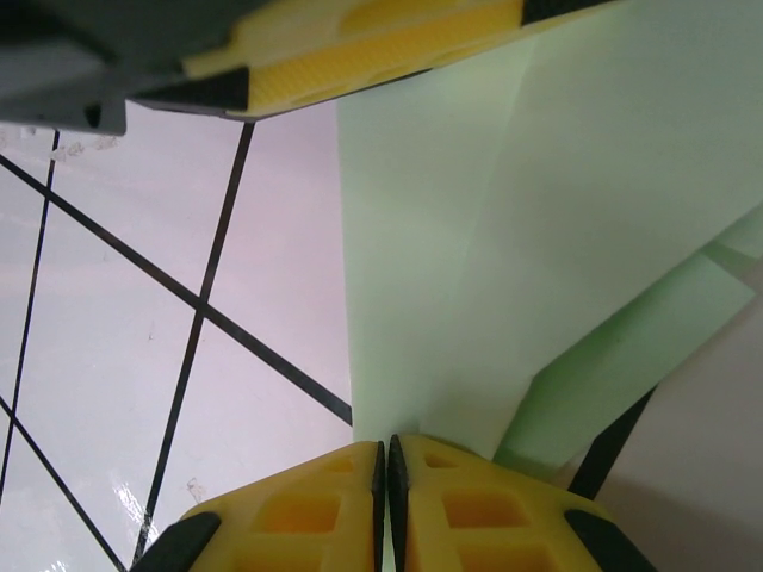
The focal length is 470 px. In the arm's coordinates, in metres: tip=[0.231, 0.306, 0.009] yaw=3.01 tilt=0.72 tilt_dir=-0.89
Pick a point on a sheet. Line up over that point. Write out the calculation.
Sheet: pixel (537, 215)
Going straight down, the gripper lands at: (391, 464)
Gap right in the picture ≈ 0.030 m
Gap up in the picture ≈ 0.046 m
Picture right, in the arm's axes = (cos(yaw), sin(yaw)) = (cos(3.01), sin(3.01)) = (-0.991, 0.131)
Picture up, in the arm's axes = (-sin(yaw), cos(yaw)) = (-0.131, -0.991)
Move = gap right × picture right + gap up × picture up = 0.030 × (-0.991, 0.131) + 0.046 × (-0.131, -0.991) = (-0.036, -0.042) m
New position = tip + move = (0.231, 0.306) + (-0.036, -0.042) = (0.195, 0.264) m
Distance to move = √((-0.036)² + (-0.042)²) = 0.055 m
Lined up before the move (within 0.02 m)? 0.055 ≥ 0.02, so no
